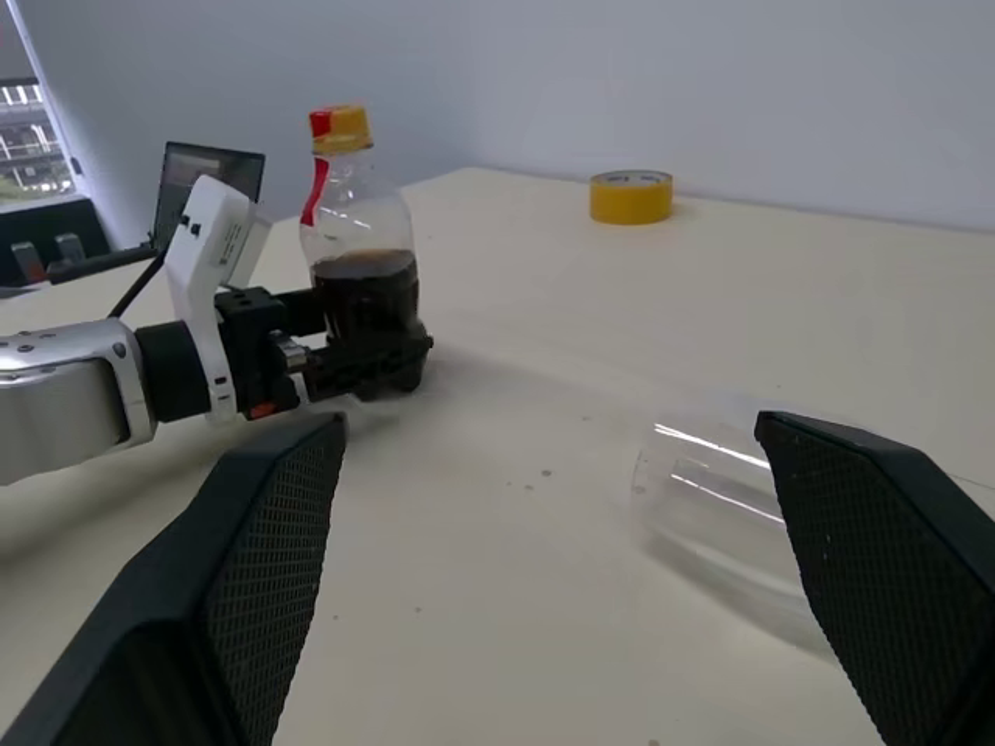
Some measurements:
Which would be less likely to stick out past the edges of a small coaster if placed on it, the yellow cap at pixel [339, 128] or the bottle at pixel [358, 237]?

the yellow cap

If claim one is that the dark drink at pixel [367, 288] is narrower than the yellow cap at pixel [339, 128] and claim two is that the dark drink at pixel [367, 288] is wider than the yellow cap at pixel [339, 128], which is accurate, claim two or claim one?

claim two

